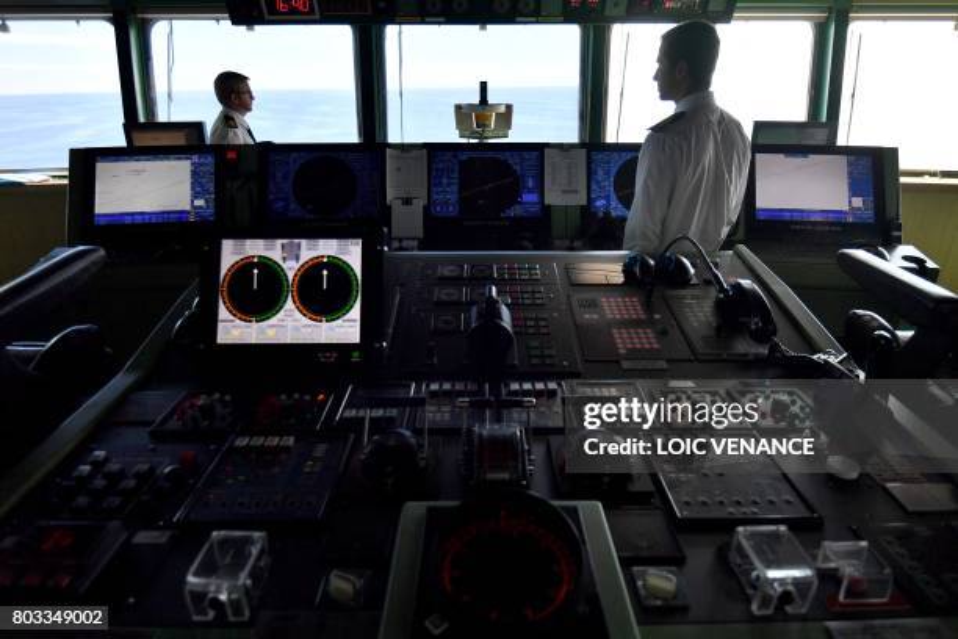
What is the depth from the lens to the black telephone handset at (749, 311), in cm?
130.6
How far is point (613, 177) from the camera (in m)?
2.71
